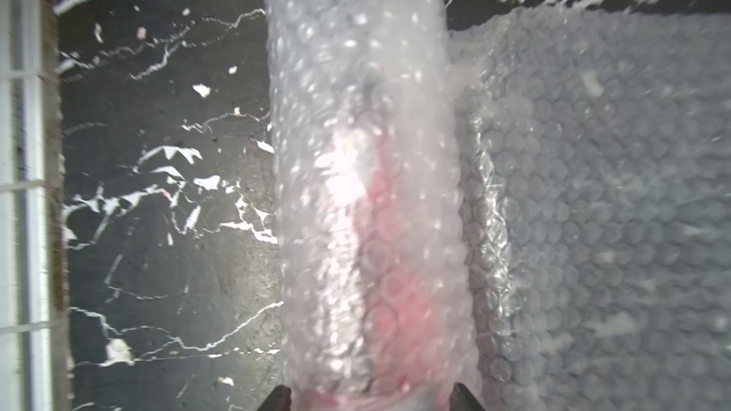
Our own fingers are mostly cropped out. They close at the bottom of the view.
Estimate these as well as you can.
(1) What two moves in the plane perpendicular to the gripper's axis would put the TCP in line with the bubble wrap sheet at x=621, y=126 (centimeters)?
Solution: Right: 12.4 centimeters and up: 7.2 centimeters.
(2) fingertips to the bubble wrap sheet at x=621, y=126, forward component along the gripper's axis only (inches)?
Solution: 3.5 inches.
